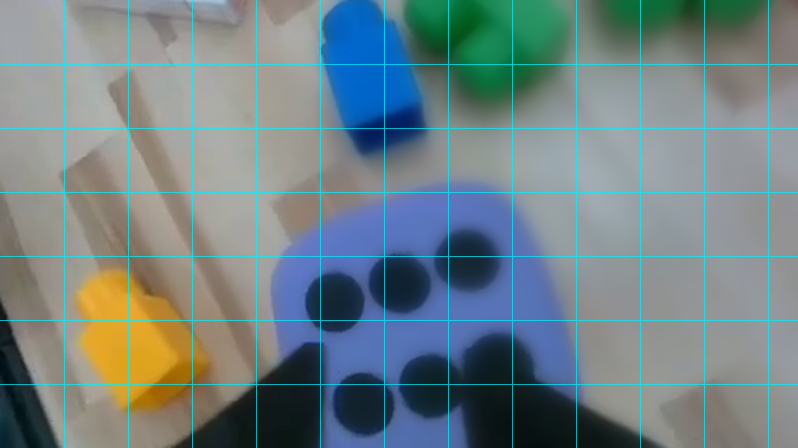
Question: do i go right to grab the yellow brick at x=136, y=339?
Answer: no

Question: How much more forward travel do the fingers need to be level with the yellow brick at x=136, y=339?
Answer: about 4.1 inches

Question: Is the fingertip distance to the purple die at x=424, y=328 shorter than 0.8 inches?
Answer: no

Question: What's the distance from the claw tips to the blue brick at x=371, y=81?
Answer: about 5.6 inches

